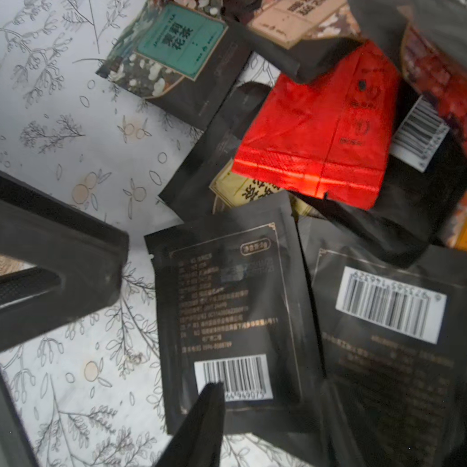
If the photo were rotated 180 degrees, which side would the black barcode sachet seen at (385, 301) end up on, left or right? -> left
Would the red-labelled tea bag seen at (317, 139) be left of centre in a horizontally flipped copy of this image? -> yes
